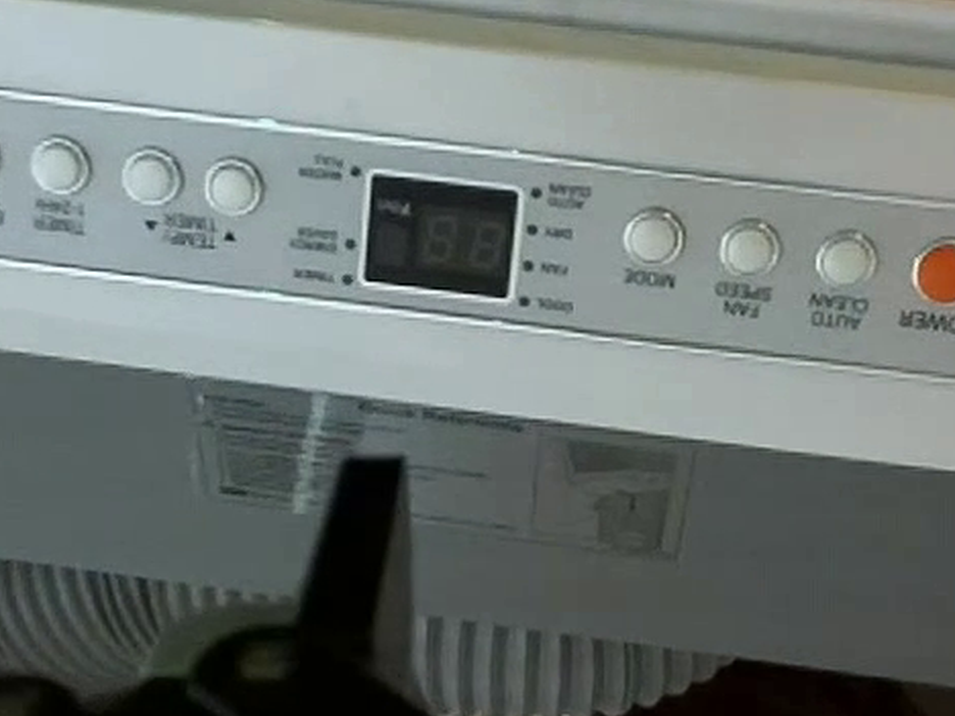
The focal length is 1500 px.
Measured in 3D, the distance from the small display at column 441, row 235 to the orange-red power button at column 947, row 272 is 0.134 m.
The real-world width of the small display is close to 0.040 m.
